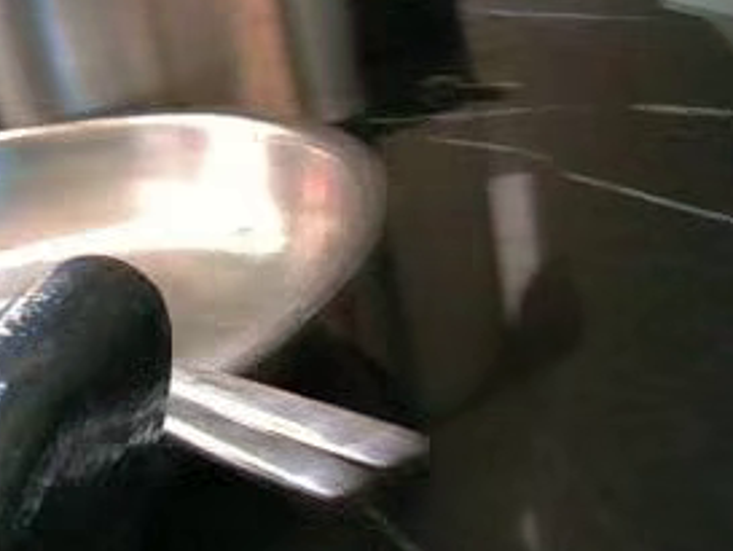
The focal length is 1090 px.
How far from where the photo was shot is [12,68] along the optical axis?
12.92 inches

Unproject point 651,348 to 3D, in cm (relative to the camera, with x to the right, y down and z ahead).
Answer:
(5.2, 1.3, 19.5)

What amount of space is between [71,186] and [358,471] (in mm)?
168

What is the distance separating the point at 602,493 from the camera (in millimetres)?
156

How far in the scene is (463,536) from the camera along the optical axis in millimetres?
152

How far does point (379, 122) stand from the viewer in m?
0.356

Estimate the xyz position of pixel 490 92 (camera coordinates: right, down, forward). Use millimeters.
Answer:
(44, -63, 377)

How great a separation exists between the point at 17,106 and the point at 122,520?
0.278m

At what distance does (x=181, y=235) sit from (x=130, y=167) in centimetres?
2.6

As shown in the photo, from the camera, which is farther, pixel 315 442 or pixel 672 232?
pixel 672 232

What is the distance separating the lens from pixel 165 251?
26.1cm

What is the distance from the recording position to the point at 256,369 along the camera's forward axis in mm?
168

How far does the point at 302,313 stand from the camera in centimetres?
17.7

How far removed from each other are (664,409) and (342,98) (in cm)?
19.6

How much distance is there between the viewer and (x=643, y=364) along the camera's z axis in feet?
0.622

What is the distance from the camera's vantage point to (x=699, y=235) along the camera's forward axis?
0.239 metres

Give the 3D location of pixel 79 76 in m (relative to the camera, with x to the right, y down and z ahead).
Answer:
(-0.085, -0.059, 0.322)

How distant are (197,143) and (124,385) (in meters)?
0.196

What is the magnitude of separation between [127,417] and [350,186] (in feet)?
0.478
